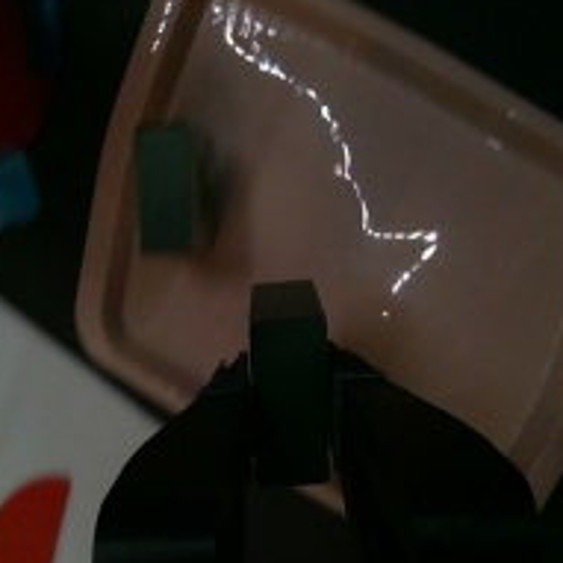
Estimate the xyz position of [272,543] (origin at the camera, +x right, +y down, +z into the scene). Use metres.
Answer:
(-0.004, 0.095, 0.218)

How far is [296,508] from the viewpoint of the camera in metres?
0.216

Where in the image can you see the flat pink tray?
(446, 263)

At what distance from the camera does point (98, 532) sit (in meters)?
0.068

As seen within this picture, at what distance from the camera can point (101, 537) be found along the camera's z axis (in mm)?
68

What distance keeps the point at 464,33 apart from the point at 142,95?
135 millimetres

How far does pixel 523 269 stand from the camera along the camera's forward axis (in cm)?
19.8

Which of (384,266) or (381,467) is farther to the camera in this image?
(384,266)

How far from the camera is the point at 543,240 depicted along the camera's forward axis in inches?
7.73

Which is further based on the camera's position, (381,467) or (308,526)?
(308,526)

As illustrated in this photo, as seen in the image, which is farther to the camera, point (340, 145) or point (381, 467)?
point (340, 145)

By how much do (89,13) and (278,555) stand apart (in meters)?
0.208

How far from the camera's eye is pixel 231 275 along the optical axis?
0.210m

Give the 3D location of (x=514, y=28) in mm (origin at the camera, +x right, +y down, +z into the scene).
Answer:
(94, -76, 192)

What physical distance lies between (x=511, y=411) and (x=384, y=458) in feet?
0.469

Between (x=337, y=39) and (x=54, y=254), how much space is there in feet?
0.488

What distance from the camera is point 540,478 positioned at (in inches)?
7.67

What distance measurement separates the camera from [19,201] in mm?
217
